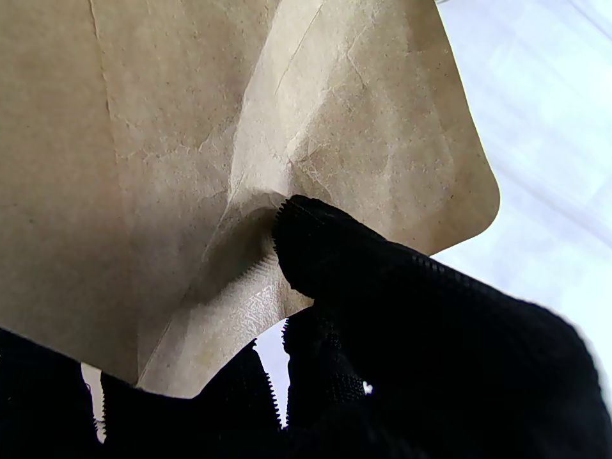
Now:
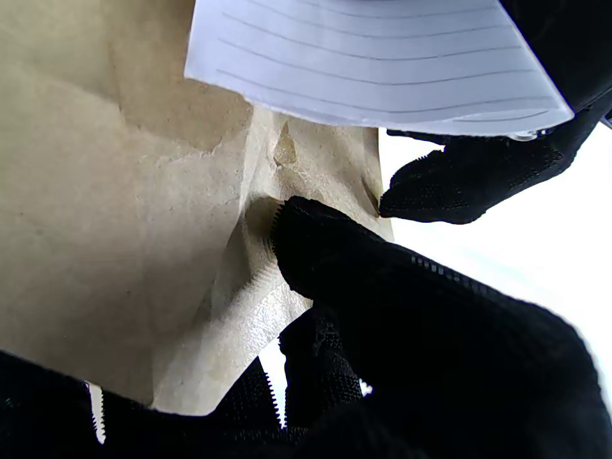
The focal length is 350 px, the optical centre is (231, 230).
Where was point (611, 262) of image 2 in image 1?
out of view
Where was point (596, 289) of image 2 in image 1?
out of view
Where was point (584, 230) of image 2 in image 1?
out of view
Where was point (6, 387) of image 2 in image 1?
on the gripper
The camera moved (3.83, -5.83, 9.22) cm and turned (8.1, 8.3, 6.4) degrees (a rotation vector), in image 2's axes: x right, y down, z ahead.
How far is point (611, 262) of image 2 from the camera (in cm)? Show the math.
Same point in image 1: out of view, so can't triangulate
Depth ≈ 68.8 cm
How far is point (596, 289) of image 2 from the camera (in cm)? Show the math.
Same point in image 1: out of view, so can't triangulate
Depth ≈ 64.4 cm
